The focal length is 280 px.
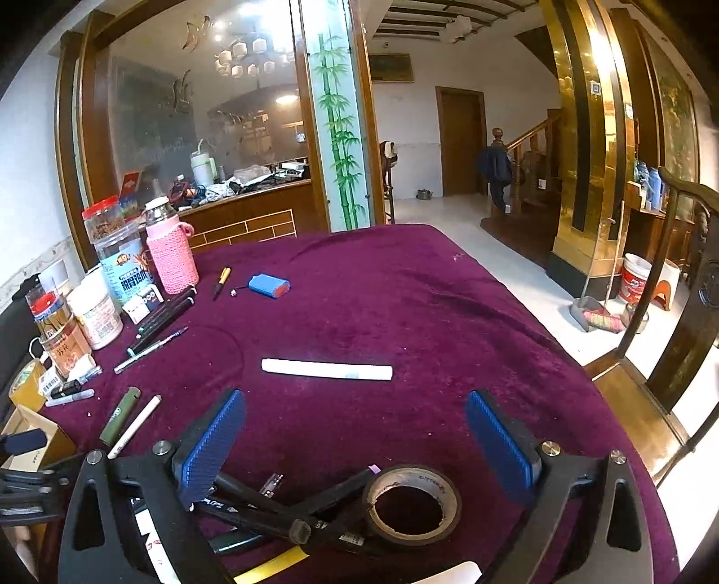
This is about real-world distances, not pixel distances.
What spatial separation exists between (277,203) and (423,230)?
0.729 meters

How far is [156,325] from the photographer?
340 mm

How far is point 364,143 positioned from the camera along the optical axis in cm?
108.4

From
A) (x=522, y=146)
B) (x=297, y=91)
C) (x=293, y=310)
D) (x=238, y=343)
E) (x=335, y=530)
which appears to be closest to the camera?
(x=335, y=530)

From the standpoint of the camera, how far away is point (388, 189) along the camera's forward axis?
2.909 metres

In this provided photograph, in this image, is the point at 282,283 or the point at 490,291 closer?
the point at 490,291

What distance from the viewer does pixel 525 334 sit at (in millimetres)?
246

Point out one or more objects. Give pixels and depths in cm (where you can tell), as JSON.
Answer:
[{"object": "wooden chair", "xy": [652, 360]}, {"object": "black tape roll", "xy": [411, 501], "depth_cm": 14.2}, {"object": "table", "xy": [405, 292], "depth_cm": 36.0}, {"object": "white tube", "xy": [327, 369], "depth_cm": 25.4}]

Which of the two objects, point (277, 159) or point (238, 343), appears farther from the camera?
point (277, 159)

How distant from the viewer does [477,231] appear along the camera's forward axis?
2.740m

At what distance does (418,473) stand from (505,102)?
5486 millimetres

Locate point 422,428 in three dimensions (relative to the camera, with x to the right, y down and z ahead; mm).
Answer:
(50, 90, 190)

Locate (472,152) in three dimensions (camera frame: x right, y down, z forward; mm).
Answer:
(2075, -2758, 3970)

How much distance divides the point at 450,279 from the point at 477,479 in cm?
27.6

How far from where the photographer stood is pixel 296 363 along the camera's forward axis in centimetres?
26.6

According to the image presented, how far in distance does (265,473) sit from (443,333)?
0.216 meters

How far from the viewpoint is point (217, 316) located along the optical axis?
362 mm

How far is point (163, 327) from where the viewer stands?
0.347 m
